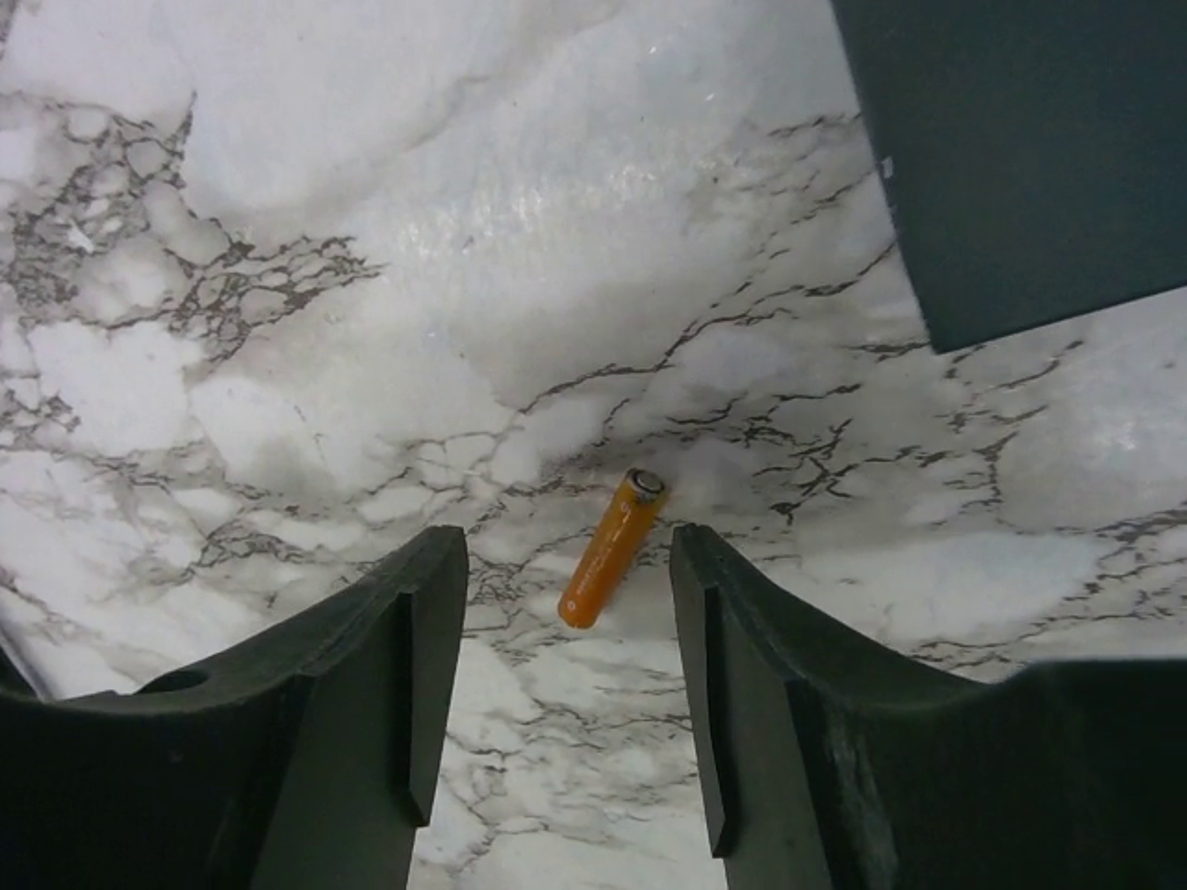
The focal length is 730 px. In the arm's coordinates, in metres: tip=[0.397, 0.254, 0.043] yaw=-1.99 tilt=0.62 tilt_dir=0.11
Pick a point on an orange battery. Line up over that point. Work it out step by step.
Orange battery: at (612, 546)
Spot straight below the gripper: (599, 509)
Error right in the image ≈ 0.003 m
Error up in the image ≈ -0.007 m
Image right, in the arm's axes = (cos(yaw), sin(yaw)) = (cos(-1.99), sin(-1.99)) = (-0.407, -0.913)
Image up, in the arm's axes = (-sin(yaw), cos(yaw)) = (0.913, -0.407)
Move = error right × image right + error up × image up = 0.003 × (-0.407, -0.913) + (-0.007) × (0.913, -0.407) = (-0.008, 0.000) m
New position = tip + move = (0.397, 0.254) + (-0.008, 0.000) = (0.389, 0.254) m
Distance to move = √((-0.008)² + 0.000²) = 0.008 m
Already lined up (within 0.02 m)? 0.008 < 0.02, so yes
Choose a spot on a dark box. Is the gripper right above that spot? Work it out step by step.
Dark box: at (1039, 149)
Spot straight below the gripper: (599, 509)
Error right in the image ≈ 0.069 m
Error up in the image ≈ 0.072 m
Image right, in the arm's axes = (cos(yaw), sin(yaw)) = (cos(-1.99), sin(-1.99)) = (-0.407, -0.913)
Image up, in the arm's axes = (-sin(yaw), cos(yaw)) = (0.913, -0.407)
Move = error right × image right + error up × image up = 0.069 × (-0.407, -0.913) + 0.072 × (0.913, -0.407) = (0.038, -0.092) m
New position = tip + move = (0.397, 0.254) + (0.038, -0.092) = (0.435, 0.162) m
Distance to move = √(0.038² + (-0.092)²) = 0.100 m
Lined up (within 0.02 m)? 0.100 ≥ 0.02, so no
